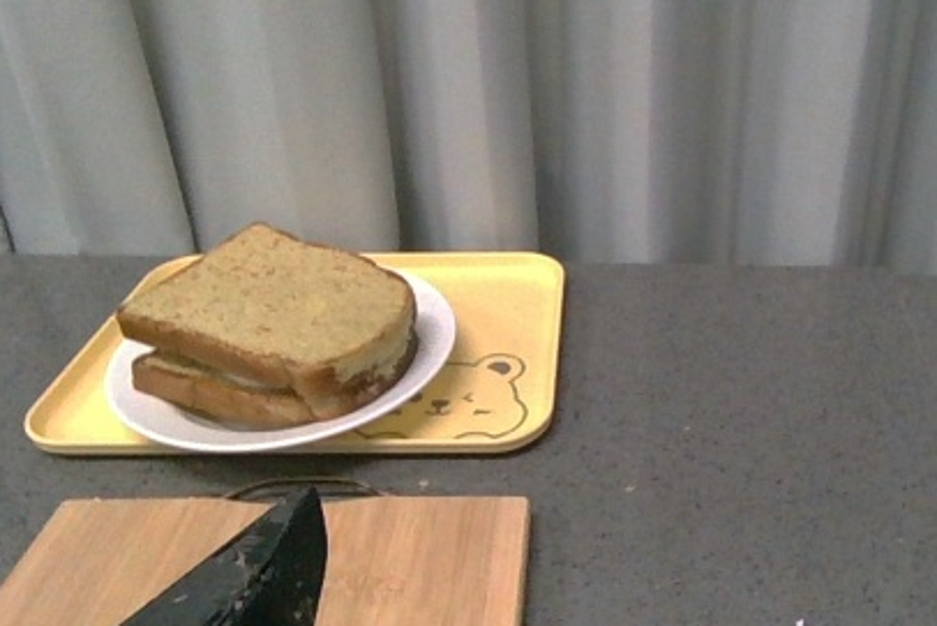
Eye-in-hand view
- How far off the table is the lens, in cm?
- 33.5 centimeters
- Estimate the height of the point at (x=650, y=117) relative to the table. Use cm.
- 12.1 centimeters
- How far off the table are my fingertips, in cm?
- 26.6 centimeters
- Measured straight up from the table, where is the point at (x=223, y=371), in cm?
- 5.6 centimeters
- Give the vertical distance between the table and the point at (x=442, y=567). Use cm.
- 2.3 centimeters
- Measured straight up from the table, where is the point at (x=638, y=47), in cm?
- 17.1 centimeters
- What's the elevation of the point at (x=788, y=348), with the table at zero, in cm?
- 0.0 centimeters
